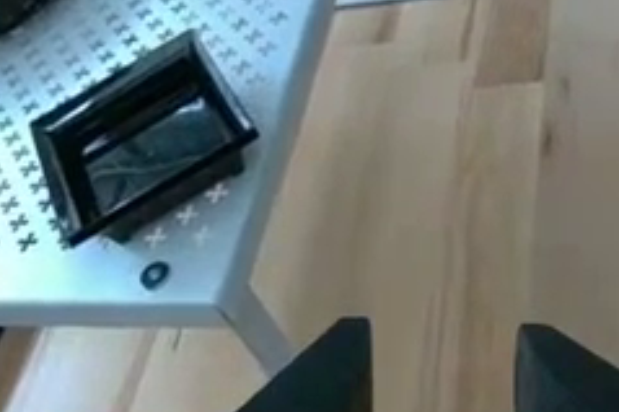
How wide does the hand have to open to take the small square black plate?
2.5 inches.
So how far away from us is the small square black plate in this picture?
10.9 inches.
